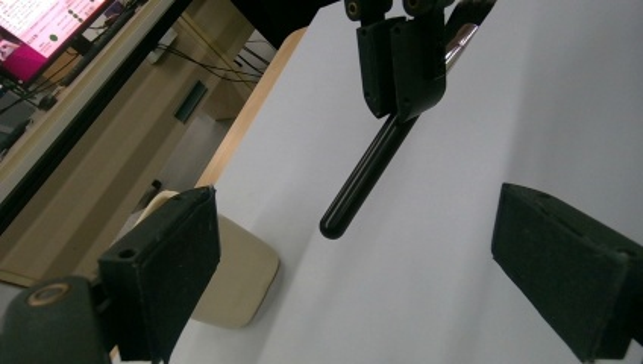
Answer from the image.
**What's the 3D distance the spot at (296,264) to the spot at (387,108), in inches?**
~7.8 inches

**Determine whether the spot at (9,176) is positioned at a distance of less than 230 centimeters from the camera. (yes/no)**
yes

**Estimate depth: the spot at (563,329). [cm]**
~7.1 centimeters

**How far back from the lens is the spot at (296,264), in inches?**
~12.0 inches

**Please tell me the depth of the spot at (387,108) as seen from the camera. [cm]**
~14.9 centimeters

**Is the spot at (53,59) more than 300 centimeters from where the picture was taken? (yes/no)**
no

